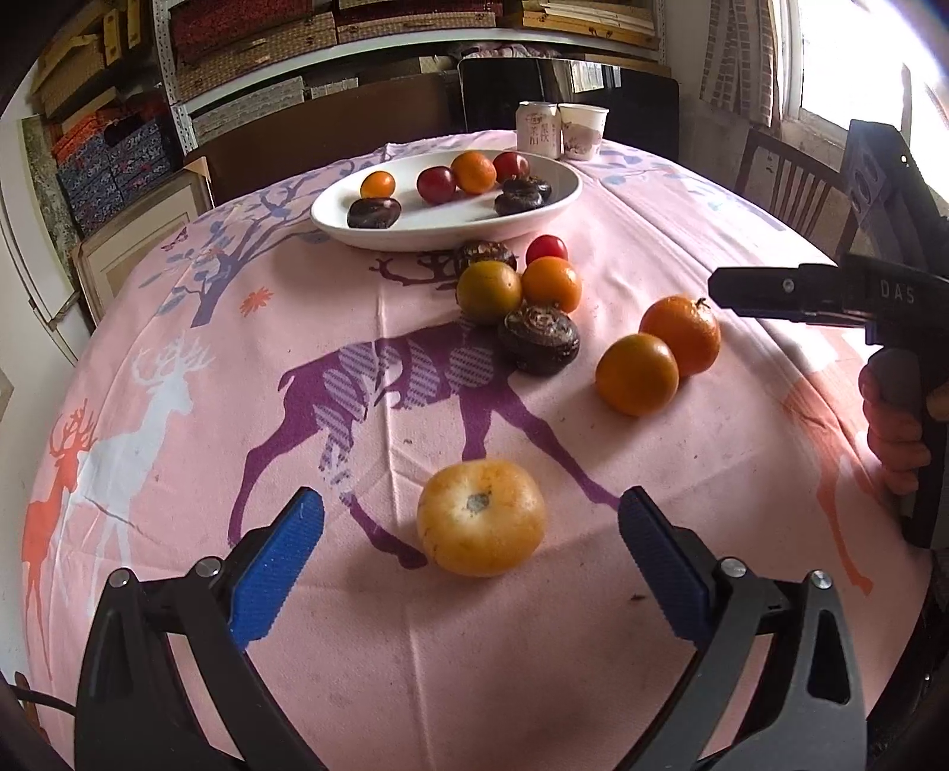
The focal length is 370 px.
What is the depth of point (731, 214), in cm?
30.3
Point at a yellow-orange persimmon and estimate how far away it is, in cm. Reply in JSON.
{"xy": [480, 516], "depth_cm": 10.6}
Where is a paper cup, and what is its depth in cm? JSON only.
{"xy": [585, 130], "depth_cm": 39.8}
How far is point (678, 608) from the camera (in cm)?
6.4
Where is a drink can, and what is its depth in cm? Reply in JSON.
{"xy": [538, 127], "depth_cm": 40.0}
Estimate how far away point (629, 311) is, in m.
0.211
